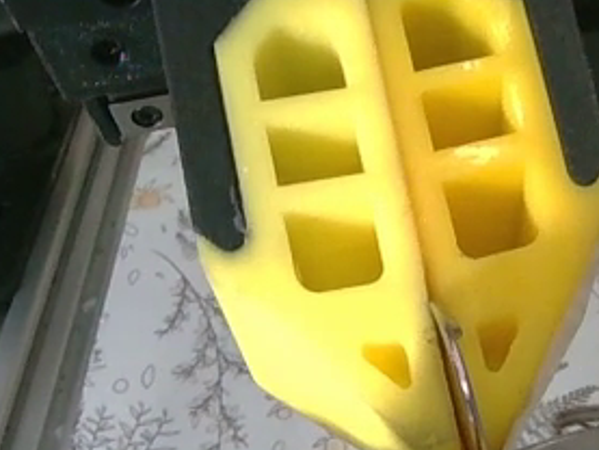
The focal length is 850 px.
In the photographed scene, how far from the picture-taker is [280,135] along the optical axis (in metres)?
0.10

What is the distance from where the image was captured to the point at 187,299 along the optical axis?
1.283 feet

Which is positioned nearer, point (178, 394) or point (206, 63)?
point (206, 63)

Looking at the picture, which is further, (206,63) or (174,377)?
(174,377)

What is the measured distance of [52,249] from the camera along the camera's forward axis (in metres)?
0.41

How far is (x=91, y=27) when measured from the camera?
0.14 meters

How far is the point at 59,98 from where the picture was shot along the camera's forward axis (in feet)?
1.47

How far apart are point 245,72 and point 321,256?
24mm

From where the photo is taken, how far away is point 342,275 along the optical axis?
105 millimetres

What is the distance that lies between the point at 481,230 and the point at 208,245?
0.109 ft

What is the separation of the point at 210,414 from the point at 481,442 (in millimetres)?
266

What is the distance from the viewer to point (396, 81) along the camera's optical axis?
0.10 meters

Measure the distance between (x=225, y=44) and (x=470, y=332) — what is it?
1.79 inches

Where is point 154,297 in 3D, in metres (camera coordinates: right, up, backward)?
(-0.063, -0.032, -0.390)

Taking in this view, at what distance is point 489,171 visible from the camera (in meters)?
0.10

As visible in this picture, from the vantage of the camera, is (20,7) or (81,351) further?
(81,351)

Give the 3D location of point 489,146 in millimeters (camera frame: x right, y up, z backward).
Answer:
(23, 9, -99)
